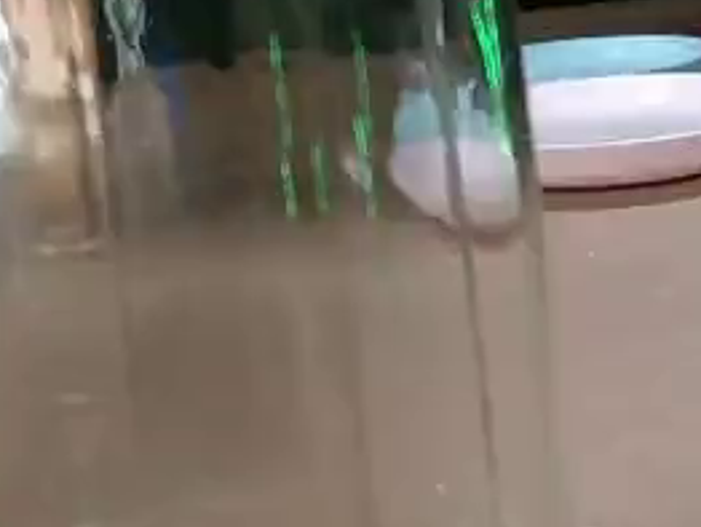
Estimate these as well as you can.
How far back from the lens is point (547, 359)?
26.8 cm
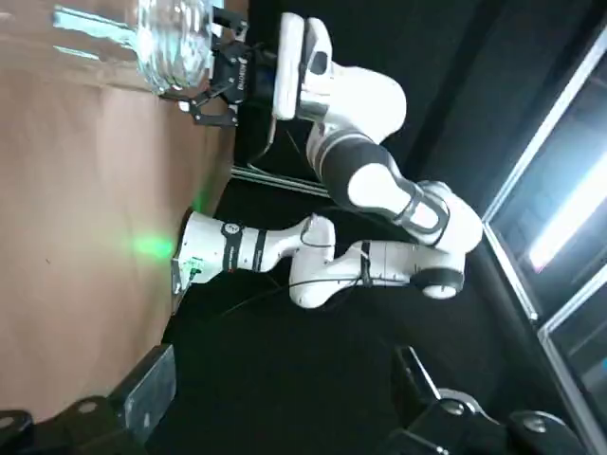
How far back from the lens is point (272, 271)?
107.1 cm
